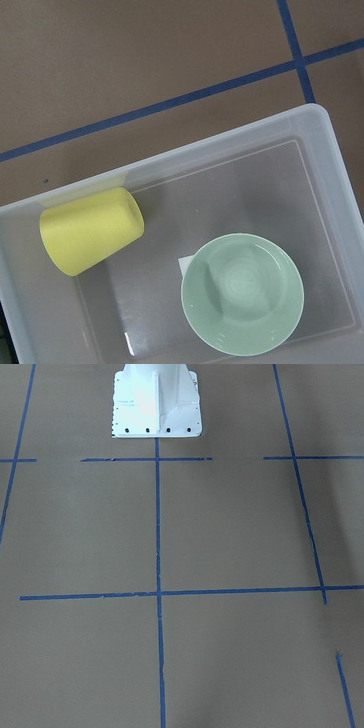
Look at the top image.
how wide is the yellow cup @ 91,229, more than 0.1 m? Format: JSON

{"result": false}

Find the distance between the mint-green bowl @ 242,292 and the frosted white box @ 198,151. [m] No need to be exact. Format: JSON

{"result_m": 0.17}

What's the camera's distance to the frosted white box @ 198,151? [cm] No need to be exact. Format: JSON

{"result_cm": 32}

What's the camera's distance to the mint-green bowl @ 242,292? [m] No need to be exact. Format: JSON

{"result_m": 0.39}

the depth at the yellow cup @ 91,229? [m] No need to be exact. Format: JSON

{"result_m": 0.34}

